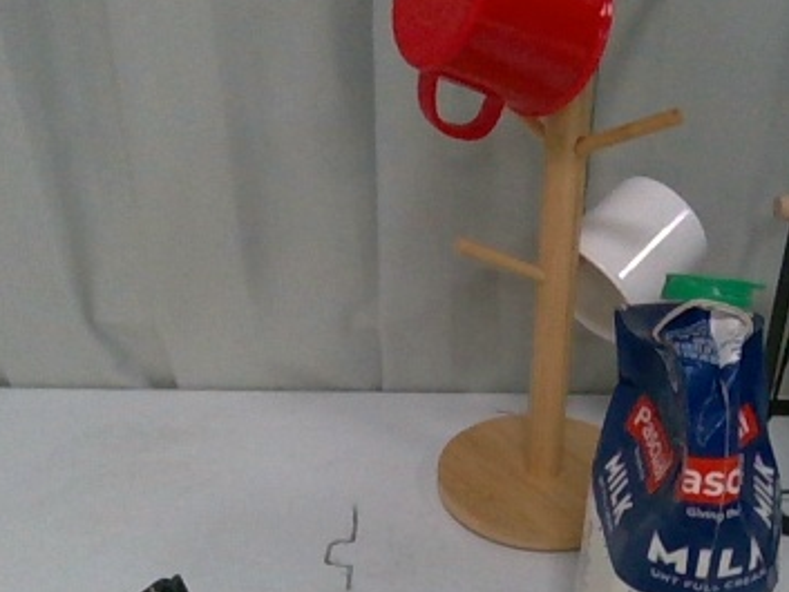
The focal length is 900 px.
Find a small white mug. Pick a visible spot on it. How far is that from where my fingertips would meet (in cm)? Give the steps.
Where the fingertips would meet: pixel (538, 587), depth: about 10.2 cm
Small white mug: pixel (642, 235), depth: about 47.5 cm
Ahead = object depth - fingertip depth = 47.5 - 10.2 = 37.3 cm
Right of the fingertips: about 8.8 cm
Down from the fingertips: about -10.9 cm
Total distance = sqrt(ahead^2 + right^2 + down^2) = sqrt(37.3^2 + 8.8^2 + (-10.9)^2) = 39.8 cm
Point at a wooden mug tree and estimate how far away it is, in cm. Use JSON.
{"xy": [512, 470], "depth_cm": 53.4}
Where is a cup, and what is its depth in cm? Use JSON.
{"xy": [501, 12], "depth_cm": 35.1}
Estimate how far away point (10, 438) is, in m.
0.580
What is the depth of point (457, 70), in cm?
36.6
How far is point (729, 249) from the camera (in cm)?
55.6
